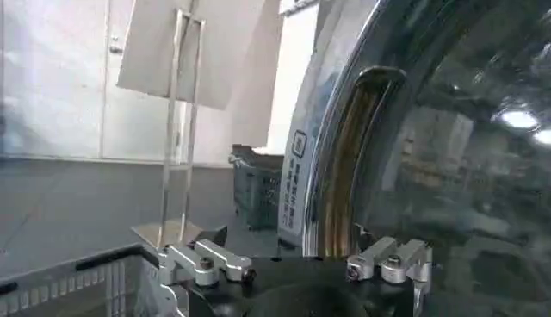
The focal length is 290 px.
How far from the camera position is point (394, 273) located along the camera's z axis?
135 millimetres
